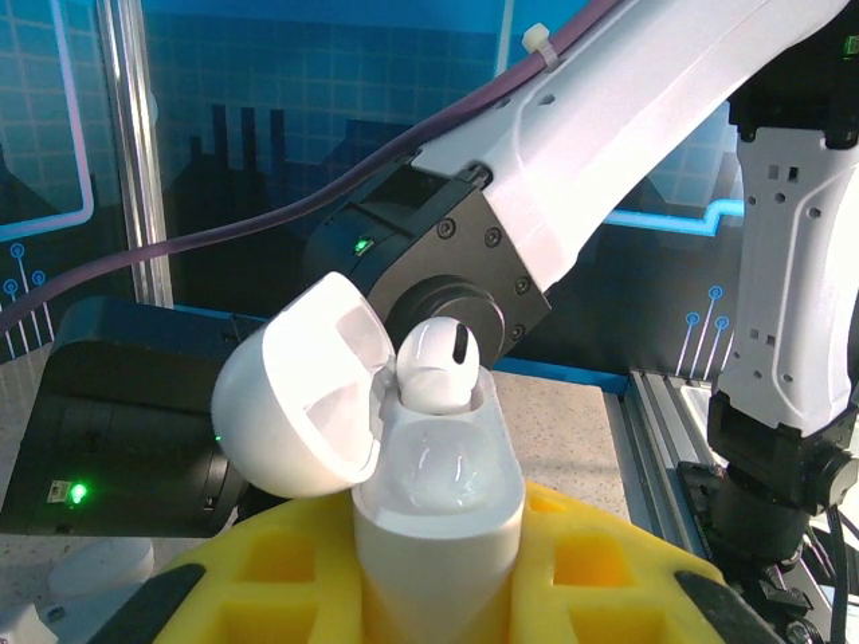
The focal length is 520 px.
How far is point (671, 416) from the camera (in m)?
0.613
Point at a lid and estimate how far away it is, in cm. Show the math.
Pixel: (299, 389)
Edges: (257, 330), (372, 472)
Size in the image = sqrt((372 - 257)^2 + (472 - 330)^2) = 183 px
Physical size: about 2.2 cm
Depth = focal length * physical size / size in the image = 520 * 2.2 / 183 = 6.3 cm
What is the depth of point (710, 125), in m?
0.597
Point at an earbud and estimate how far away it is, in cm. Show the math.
Pixel: (439, 354)
Edges: (396, 366), (478, 366)
Size in the image = 478 - 396 = 82 px
Physical size: about 1.4 cm
Depth = focal length * physical size / size in the image = 520 * 1.4 / 82 = 8.9 cm
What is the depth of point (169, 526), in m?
0.155
